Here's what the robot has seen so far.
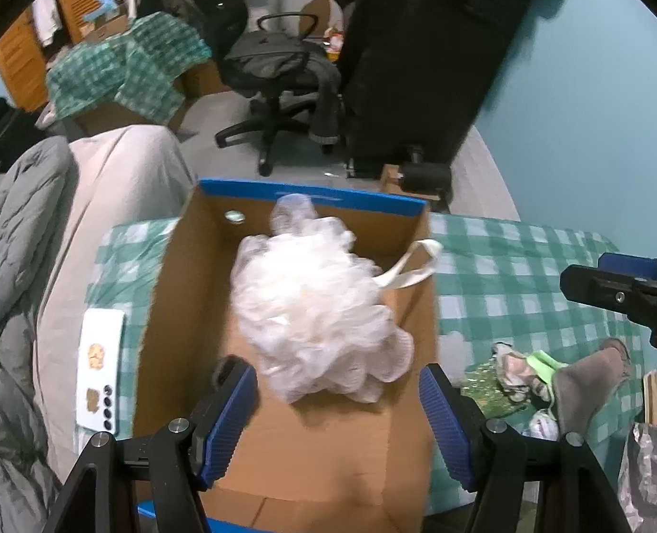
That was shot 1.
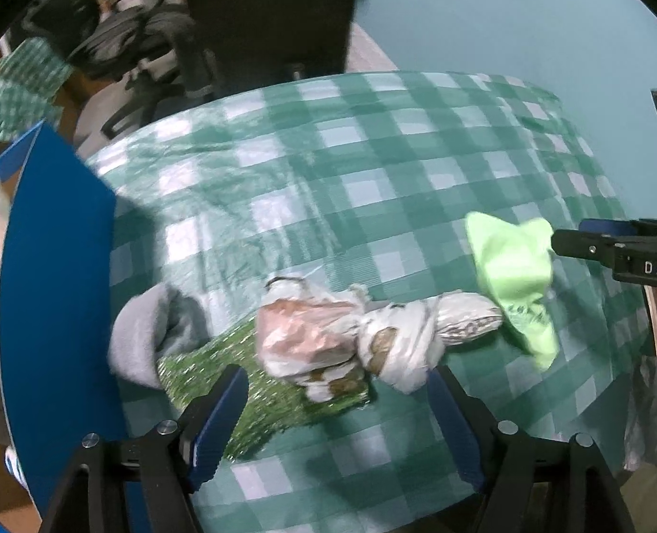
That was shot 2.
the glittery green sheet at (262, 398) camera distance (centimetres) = 15
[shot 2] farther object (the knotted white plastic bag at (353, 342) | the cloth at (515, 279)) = cloth
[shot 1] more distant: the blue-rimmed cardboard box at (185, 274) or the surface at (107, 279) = surface at (107, 279)
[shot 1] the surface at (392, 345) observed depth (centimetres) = 24
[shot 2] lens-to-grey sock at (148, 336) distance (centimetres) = 14
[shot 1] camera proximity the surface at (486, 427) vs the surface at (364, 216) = surface at (486, 427)
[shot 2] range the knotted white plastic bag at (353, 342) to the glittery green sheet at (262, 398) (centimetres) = 6
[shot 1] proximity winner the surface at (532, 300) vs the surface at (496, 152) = surface at (532, 300)
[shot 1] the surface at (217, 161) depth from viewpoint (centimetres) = 134
